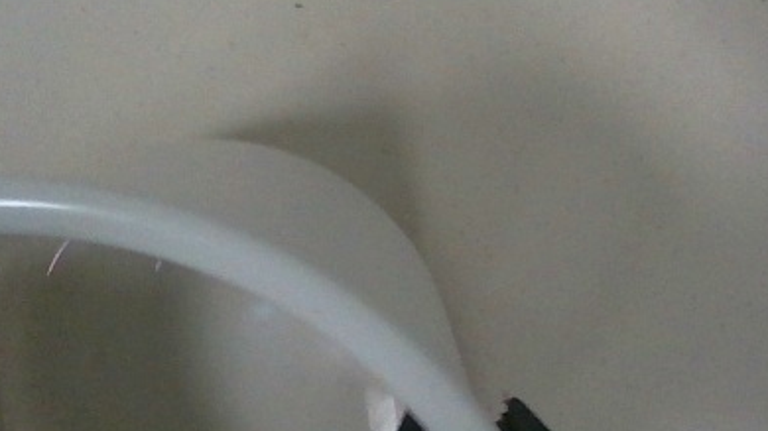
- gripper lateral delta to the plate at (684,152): 57 millimeters right.
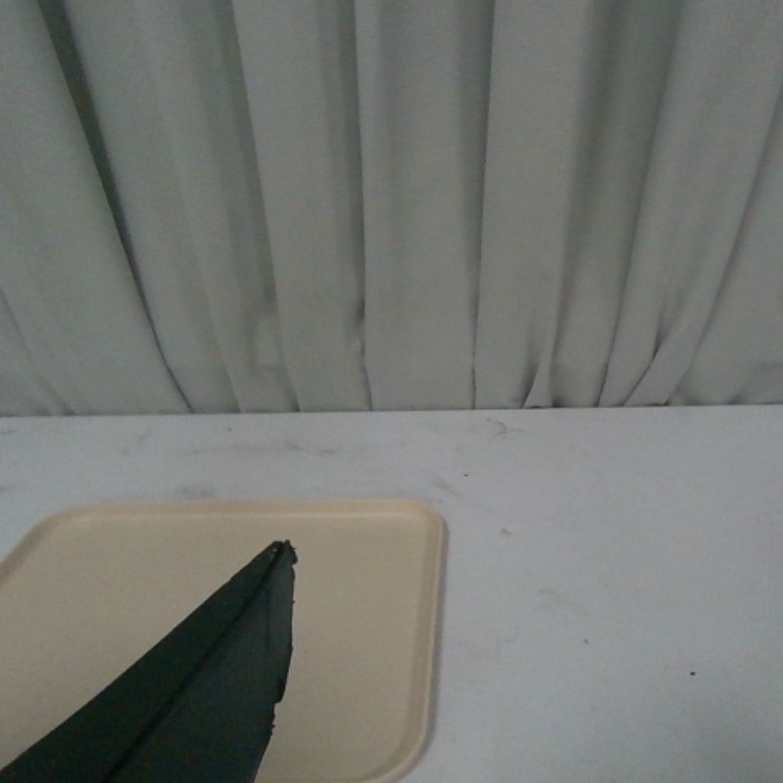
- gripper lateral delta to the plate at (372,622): 77 millimeters left.
